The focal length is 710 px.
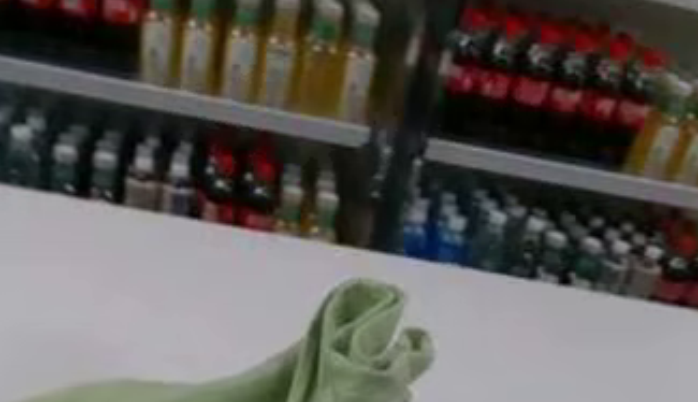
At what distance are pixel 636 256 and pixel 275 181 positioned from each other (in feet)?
2.529

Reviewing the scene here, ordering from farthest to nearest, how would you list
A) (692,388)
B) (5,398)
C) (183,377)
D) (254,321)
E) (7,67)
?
(7,67), (692,388), (254,321), (183,377), (5,398)

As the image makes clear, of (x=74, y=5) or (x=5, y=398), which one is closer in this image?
(x=5, y=398)

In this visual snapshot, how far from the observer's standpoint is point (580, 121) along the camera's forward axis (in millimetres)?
1407

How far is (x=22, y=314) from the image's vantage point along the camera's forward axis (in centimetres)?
43.1

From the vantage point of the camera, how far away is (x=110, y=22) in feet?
4.033

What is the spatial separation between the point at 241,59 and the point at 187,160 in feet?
0.792

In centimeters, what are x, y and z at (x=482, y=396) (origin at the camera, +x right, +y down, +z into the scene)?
(9.0, 13.2, 47.5)

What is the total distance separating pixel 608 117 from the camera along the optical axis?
1.406 meters

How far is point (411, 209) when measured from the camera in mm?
1442

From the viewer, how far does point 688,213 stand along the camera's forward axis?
1.712m

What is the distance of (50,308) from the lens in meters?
0.444

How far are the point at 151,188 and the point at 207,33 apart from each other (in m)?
0.298

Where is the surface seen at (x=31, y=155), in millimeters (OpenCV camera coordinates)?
(-579, -82, 1267)

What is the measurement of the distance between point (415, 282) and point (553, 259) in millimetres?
934

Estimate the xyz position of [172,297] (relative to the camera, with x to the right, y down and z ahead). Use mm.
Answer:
(-126, 69, 493)

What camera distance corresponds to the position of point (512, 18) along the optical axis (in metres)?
1.364

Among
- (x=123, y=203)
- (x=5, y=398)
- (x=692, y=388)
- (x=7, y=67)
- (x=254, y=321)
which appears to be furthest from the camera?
(x=123, y=203)

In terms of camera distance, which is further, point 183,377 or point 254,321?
point 254,321

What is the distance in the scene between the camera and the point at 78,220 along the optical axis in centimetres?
56.3

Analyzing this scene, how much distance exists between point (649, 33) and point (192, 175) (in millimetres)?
1083

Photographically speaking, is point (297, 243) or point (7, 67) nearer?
point (297, 243)

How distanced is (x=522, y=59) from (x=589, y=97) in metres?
0.150
